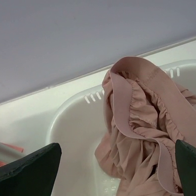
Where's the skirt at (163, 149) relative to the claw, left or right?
Relative to the gripper, the skirt at (163, 149) is on the right.
